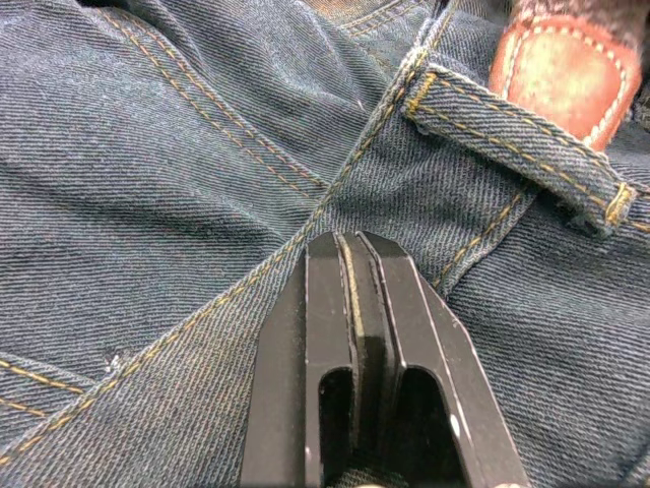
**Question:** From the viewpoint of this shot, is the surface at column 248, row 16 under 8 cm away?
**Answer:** no

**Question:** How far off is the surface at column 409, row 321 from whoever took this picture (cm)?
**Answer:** 6.4 cm

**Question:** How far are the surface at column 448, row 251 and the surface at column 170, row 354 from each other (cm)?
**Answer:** 6.2 cm

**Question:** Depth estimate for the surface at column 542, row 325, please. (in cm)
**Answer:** 7.9 cm

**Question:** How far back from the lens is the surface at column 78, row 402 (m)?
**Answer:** 0.072 m

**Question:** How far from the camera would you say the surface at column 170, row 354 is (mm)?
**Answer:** 79 mm

